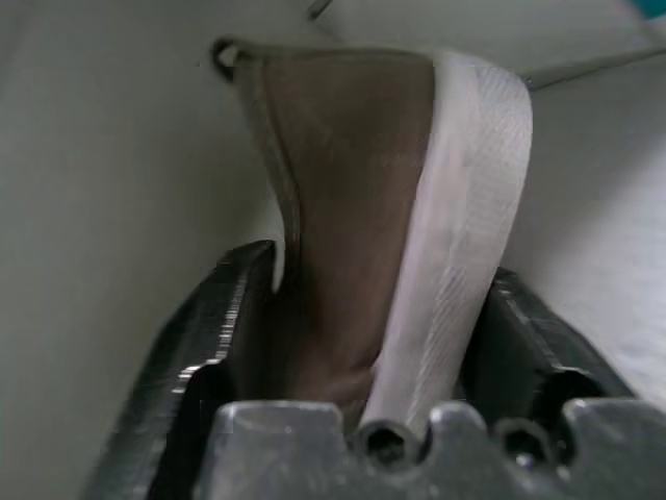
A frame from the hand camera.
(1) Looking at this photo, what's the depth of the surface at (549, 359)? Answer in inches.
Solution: 2.5 inches
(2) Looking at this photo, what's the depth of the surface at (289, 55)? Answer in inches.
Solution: 3.6 inches
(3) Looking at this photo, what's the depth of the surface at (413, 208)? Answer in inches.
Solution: 2.8 inches
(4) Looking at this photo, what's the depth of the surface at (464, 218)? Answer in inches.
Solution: 2.7 inches
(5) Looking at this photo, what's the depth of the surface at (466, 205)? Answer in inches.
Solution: 2.7 inches
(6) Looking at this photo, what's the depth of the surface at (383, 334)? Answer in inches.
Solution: 2.8 inches
